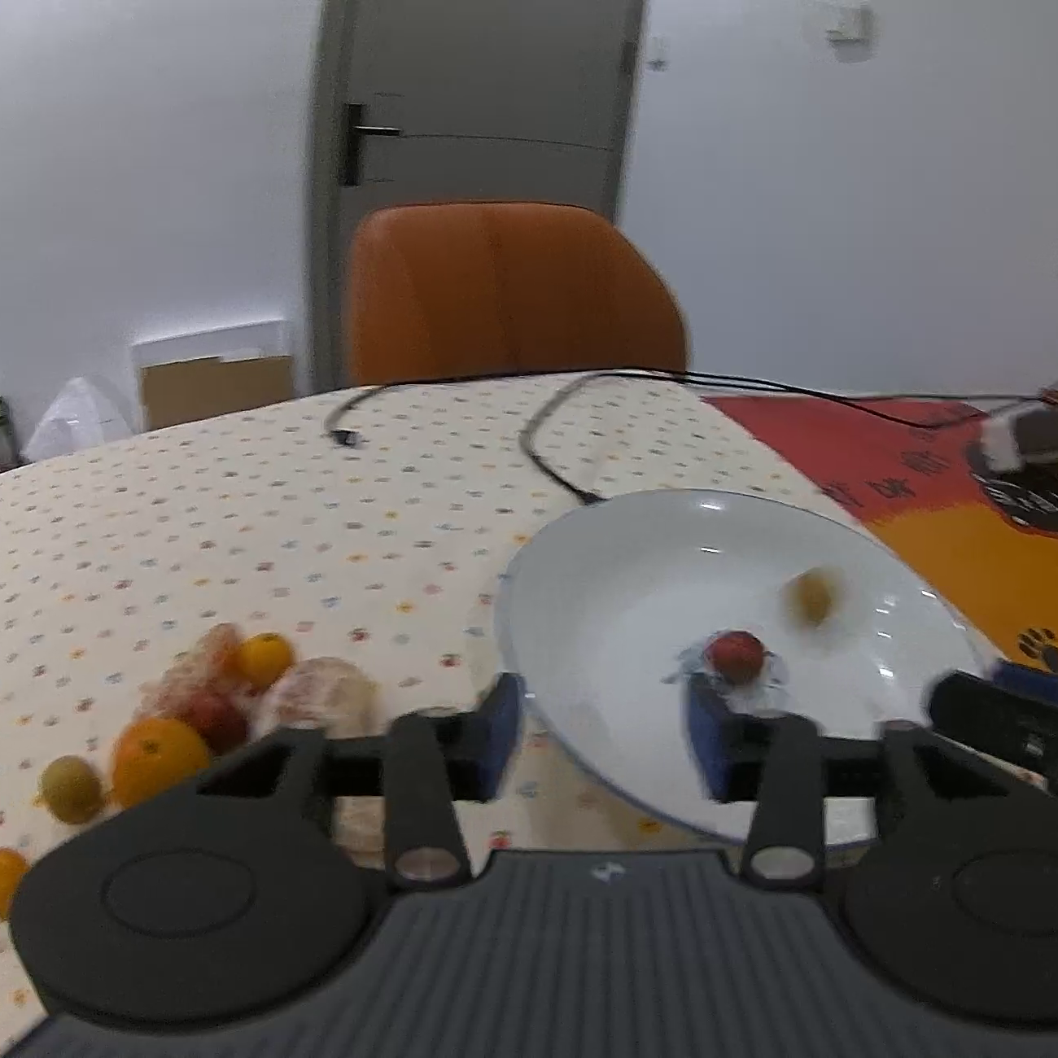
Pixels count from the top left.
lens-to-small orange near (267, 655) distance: 21 cm.
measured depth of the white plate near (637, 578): 29 cm.
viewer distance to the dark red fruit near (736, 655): 24 cm.
